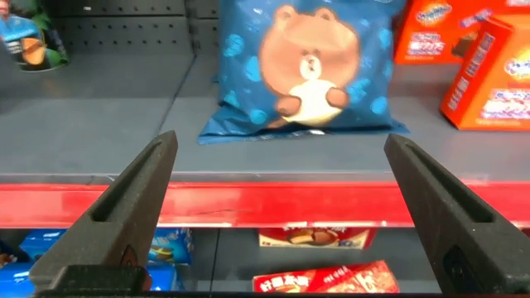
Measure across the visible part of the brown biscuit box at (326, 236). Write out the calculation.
Physical size: about 26.4 cm
Edge pixels: (259, 235), (372, 238)
Size in pixels = sqrt((372 - 259)^2 + (238 - 235)^2) = 113 px
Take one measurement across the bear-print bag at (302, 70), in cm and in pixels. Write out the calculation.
Physical size: about 16.4 cm
Edge pixels: (219, 71), (392, 70)
Size in pixels = sqrt((392 - 219)^2 + (71 - 70)^2) = 173 px
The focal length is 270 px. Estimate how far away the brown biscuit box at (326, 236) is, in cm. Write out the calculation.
Distance = focal length * physical size / size in pixels = 270 * 26.4 / 113 = 63.1 cm
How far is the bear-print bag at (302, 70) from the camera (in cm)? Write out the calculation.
Distance = focal length * physical size / size in pixels = 270 * 16.4 / 173 = 25.6 cm
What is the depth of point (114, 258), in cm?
6.9
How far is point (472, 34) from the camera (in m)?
0.41
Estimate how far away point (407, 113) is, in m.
0.31
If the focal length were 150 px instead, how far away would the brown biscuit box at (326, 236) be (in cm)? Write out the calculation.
Distance = focal length * physical size / size in pixels = 150 * 26.4 / 113 = 35.0 cm
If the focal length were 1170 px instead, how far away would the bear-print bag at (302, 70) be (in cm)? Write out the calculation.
Distance = focal length * physical size / size in pixels = 1170 * 16.4 / 173 = 110.9 cm
